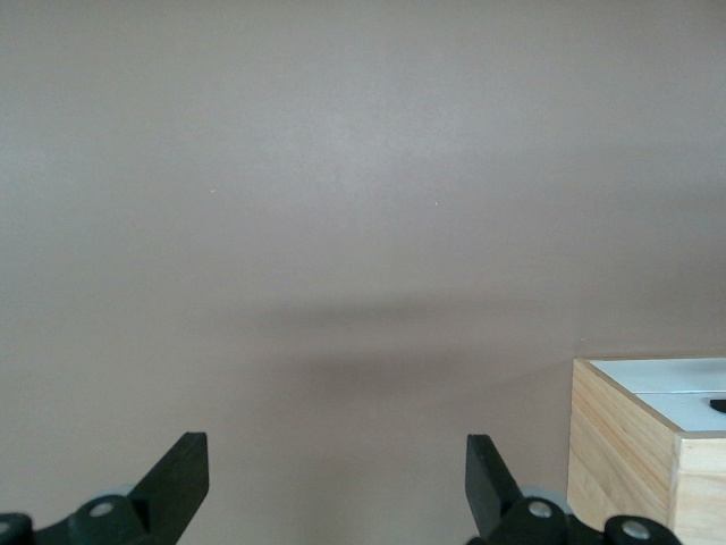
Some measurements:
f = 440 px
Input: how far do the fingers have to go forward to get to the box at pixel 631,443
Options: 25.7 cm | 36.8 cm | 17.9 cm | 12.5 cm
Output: 25.7 cm
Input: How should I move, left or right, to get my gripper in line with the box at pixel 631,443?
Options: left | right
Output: right
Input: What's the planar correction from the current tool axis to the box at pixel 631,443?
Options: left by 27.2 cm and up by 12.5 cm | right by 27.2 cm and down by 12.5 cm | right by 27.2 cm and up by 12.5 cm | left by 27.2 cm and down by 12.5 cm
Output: right by 27.2 cm and down by 12.5 cm
